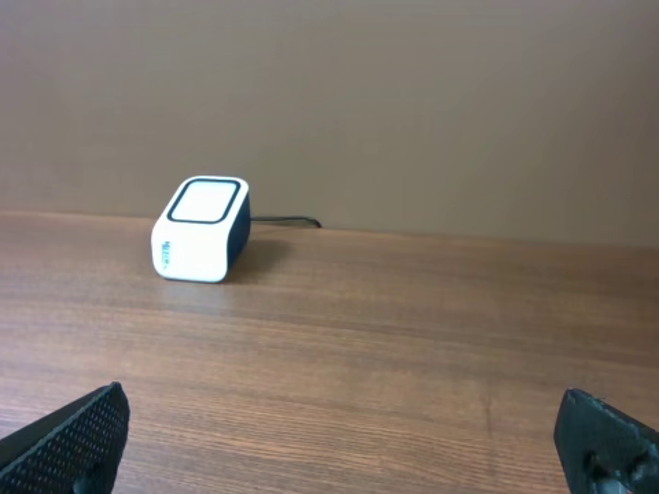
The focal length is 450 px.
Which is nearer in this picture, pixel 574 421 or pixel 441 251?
pixel 574 421

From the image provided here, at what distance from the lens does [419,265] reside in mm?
538

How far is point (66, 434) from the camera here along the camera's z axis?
0.248 ft

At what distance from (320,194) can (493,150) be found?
0.234 meters

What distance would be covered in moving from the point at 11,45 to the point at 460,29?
578 mm

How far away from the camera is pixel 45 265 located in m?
0.549

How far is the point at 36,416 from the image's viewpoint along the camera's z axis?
335mm

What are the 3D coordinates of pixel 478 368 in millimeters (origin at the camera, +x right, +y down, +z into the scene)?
(127, 103, 374)

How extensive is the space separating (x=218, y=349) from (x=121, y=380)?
81mm

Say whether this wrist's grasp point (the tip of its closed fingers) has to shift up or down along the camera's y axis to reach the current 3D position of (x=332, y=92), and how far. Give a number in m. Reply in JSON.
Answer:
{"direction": "up", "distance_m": 0.228}

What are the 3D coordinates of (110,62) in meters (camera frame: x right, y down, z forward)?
(-0.285, -0.241, 0.584)

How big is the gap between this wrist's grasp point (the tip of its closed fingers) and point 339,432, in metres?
0.241

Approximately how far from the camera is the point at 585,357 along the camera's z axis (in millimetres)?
385

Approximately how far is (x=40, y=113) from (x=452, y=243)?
60.3cm

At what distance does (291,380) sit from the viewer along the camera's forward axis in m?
0.364

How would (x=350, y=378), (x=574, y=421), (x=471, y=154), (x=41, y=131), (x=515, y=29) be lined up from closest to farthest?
(x=574, y=421), (x=350, y=378), (x=515, y=29), (x=471, y=154), (x=41, y=131)

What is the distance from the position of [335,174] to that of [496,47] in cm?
24.7

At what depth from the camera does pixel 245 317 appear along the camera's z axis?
444 millimetres

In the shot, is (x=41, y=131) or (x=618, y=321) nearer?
(x=618, y=321)

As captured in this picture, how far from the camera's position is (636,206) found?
21.95 inches

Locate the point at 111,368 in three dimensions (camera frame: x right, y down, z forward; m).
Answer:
(-0.184, 0.103, 0.381)

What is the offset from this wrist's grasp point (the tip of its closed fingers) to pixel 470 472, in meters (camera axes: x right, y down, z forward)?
(0.089, 0.112, 0.191)

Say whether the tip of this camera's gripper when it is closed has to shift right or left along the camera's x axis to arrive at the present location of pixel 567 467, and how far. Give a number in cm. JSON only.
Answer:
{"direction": "right", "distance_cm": 4.6}

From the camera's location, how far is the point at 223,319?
17.43 inches

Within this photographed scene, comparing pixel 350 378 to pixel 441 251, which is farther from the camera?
pixel 441 251

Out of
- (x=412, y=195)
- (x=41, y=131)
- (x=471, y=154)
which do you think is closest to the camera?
(x=471, y=154)

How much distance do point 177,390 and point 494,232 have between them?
448 millimetres
